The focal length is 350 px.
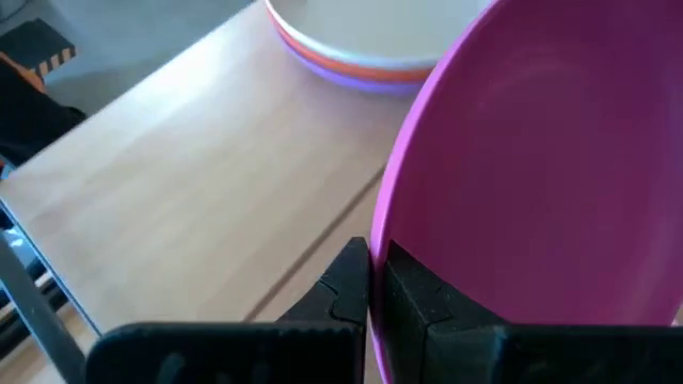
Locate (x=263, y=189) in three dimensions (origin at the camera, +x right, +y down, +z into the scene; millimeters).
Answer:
(-50, -3, 216)

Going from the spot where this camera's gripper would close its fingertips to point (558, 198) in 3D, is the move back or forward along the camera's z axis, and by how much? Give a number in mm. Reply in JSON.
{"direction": "forward", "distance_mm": 37}

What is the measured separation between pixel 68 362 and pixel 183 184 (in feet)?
0.360

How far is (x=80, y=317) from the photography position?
7.35 inches

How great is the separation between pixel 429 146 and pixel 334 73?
0.416ft

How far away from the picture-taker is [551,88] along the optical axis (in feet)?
0.447

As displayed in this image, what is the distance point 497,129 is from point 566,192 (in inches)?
1.90

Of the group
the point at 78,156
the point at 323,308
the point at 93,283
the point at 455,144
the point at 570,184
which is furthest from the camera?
the point at 78,156

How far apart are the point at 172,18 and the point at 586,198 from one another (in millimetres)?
2241

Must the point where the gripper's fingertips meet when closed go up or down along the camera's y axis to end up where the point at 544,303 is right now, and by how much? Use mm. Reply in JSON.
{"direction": "down", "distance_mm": 27}

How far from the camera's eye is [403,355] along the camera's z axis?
0.239ft

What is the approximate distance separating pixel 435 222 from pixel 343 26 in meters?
0.212

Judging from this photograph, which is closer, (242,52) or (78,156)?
(78,156)

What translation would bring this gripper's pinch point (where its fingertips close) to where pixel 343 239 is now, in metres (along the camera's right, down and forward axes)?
(-0.011, 0.007, 0.093)

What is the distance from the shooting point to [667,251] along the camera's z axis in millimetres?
165

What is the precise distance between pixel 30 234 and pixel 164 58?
6.015 ft

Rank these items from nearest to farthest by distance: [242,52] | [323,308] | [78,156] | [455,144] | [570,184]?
[323,308] → [455,144] → [570,184] → [78,156] → [242,52]

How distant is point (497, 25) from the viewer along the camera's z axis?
0.353 ft

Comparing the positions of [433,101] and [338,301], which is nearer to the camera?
[338,301]

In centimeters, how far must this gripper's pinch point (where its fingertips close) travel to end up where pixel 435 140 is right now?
4.3

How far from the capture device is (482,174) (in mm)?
130

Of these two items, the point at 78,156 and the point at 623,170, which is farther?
the point at 78,156

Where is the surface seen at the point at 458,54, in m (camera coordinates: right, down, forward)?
(0.032, -0.039, 0.096)

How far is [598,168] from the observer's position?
15.3 centimetres

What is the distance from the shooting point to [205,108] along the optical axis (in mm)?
250

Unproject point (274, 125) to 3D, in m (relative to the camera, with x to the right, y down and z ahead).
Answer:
(-0.048, -0.048, 0.239)

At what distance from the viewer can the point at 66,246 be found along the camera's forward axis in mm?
204
